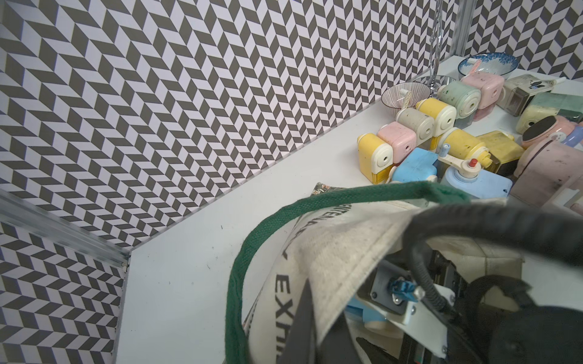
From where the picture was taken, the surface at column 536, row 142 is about 34.5 centimeters away.
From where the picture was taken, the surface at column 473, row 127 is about 51.2 centimeters away.
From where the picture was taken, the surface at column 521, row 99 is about 47.5 centimeters away.
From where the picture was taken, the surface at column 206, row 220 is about 54.7 centimeters away.
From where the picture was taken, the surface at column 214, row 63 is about 44.1 centimeters away.
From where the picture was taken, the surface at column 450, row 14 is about 66.1 centimeters away.
